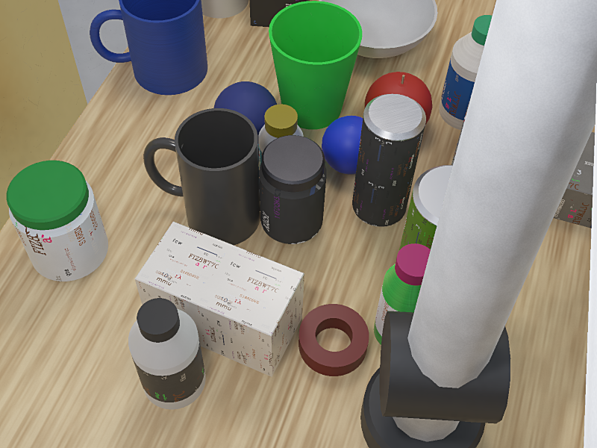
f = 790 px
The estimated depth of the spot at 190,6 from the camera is 0.843 meters.
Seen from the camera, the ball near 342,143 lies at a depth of 0.754 meters.
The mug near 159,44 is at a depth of 0.796 meters.
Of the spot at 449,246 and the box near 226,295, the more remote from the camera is the box near 226,295.
